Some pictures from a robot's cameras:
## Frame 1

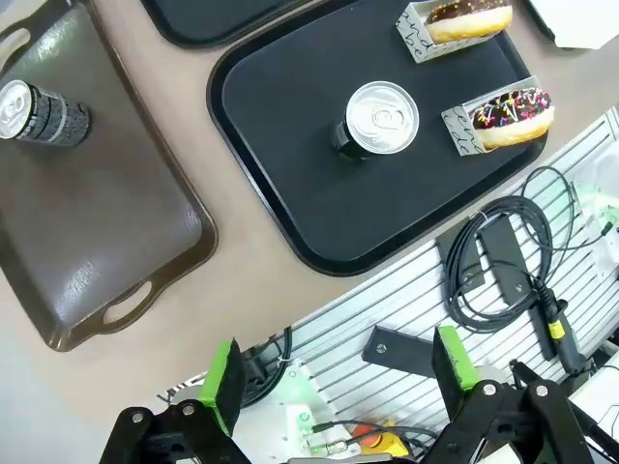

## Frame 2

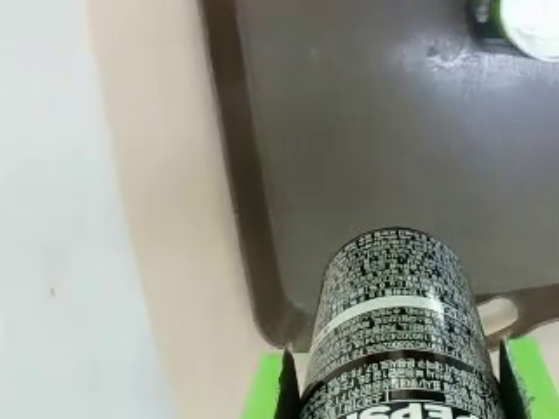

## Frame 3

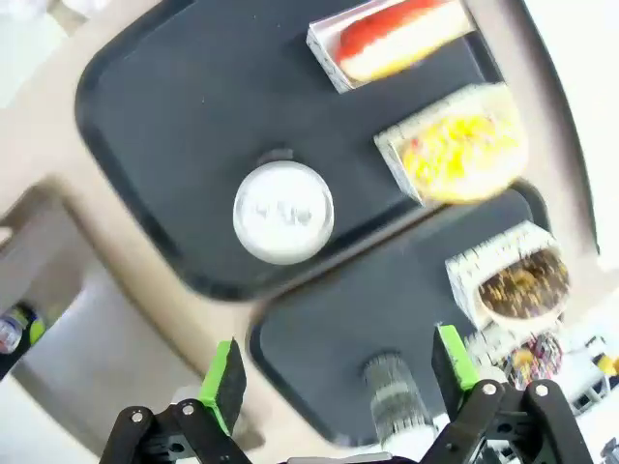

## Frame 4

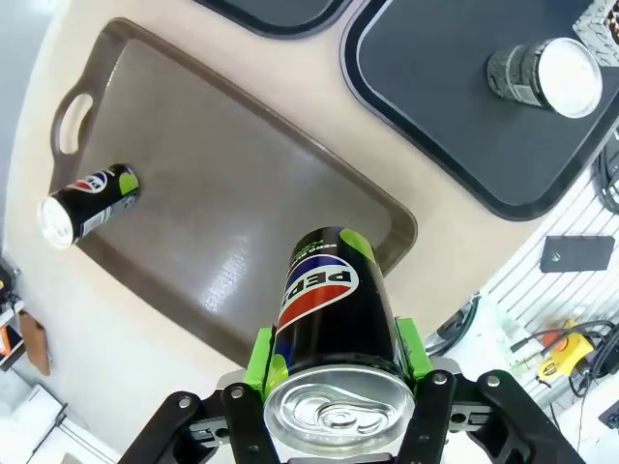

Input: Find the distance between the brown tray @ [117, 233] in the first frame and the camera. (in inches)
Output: 13.4 inches
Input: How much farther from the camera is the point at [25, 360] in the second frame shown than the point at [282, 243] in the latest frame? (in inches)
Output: 5.8 inches
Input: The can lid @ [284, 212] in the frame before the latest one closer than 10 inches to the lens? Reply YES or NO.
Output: YES
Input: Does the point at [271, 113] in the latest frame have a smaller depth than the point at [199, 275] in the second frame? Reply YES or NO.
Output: YES
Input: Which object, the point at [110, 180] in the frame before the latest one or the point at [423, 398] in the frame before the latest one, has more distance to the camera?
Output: The point at [423, 398] in the frame before the latest one
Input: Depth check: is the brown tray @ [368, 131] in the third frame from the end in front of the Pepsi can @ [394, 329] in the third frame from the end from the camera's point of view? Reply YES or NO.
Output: NO
